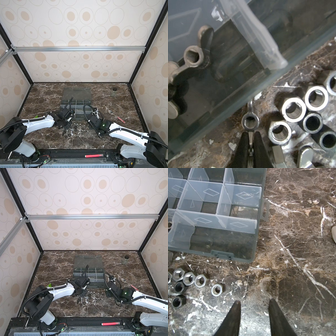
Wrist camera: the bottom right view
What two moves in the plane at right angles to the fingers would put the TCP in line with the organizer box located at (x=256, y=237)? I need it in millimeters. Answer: right 4 millimetres; up 33 millimetres
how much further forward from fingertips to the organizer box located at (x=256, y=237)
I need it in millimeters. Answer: 95 millimetres
